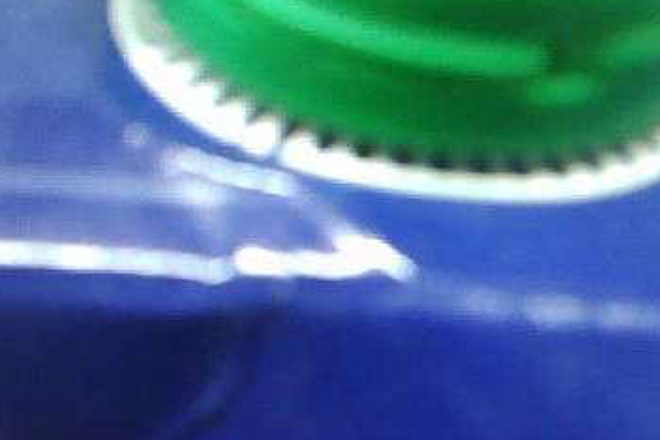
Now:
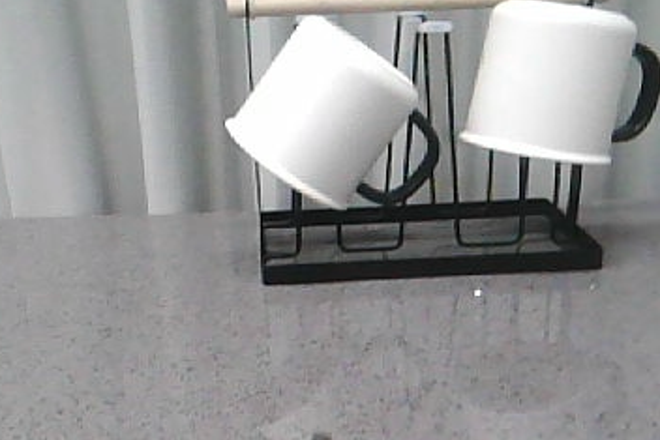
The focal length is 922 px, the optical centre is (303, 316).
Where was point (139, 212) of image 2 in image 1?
out of view
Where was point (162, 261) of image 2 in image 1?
out of view
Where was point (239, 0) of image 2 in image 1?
out of view
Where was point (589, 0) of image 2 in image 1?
out of view
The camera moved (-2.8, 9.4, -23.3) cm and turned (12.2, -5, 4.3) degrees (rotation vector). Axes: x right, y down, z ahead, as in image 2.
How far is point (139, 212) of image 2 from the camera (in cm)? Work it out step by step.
Same point in image 1: out of view, so can't triangulate
Depth ≈ 79.0 cm
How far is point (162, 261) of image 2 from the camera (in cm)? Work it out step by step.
Same point in image 1: out of view, so can't triangulate
Depth ≈ 66.3 cm
